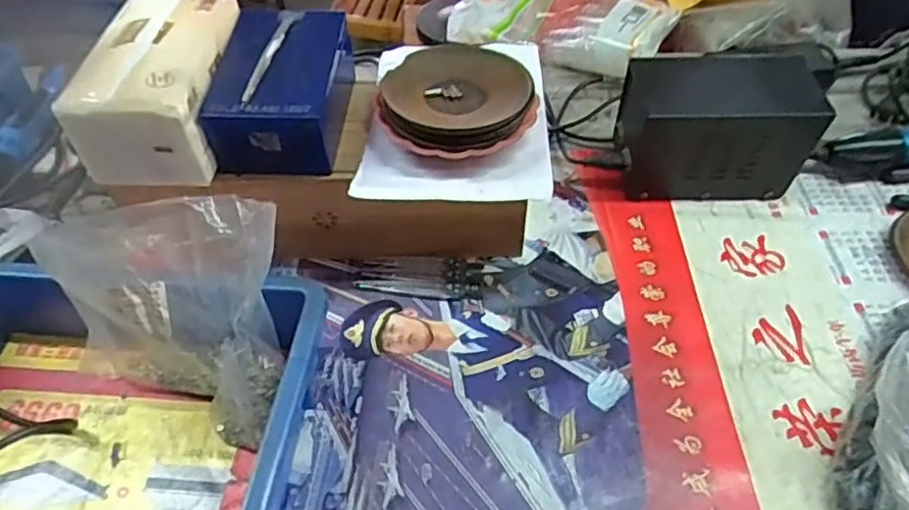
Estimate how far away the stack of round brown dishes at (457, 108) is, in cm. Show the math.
Opposite edges: (375, 101), (539, 101)
Physical span ≈ 13.3 cm
Apparent span = 539 - 375 = 164 px
Focal length ≈ 650 px
Distance from the camera = focal length · physical span / apparent span = 650 · 13.3 / 164 = 52.7 cm
